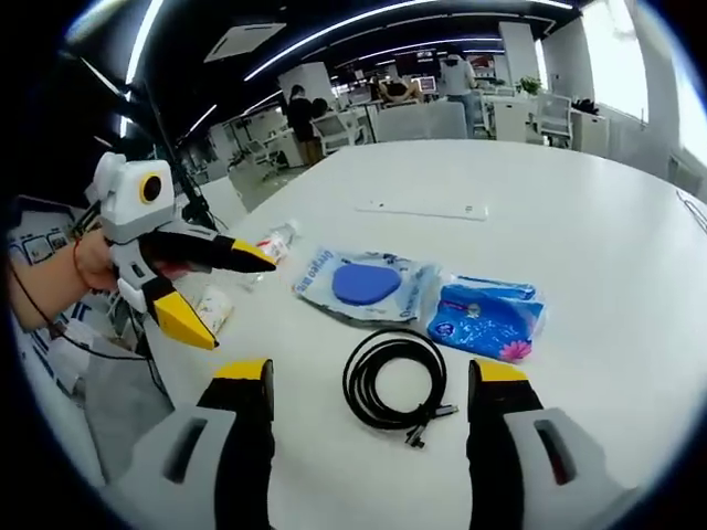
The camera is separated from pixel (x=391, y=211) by 49.9 cm.
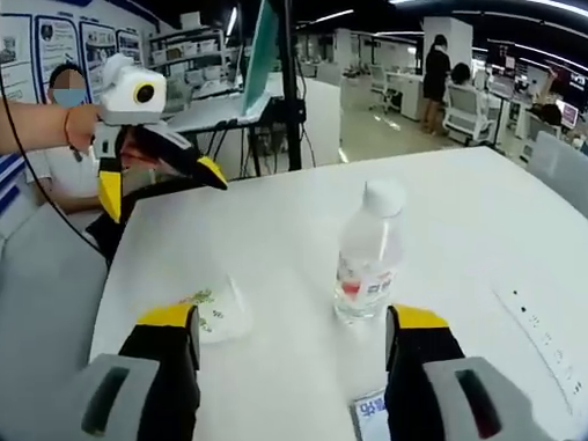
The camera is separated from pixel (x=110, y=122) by 18.8 cm.
